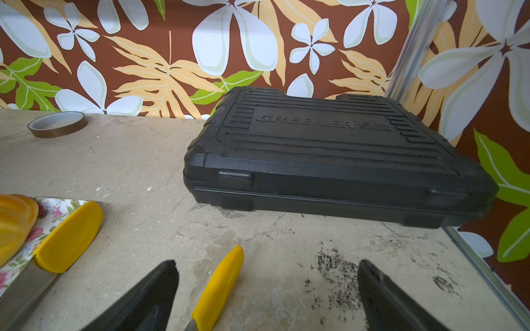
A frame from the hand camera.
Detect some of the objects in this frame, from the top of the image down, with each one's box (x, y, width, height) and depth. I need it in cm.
black plastic tool case: [184, 87, 314, 141]; 22.7 cm
brown tape roll: [28, 112, 60, 26]; 38.8 cm
yellow plastic object: [35, 201, 68, 72]; 18.1 cm
yellow plastic object: [192, 245, 52, 86]; 14.2 cm

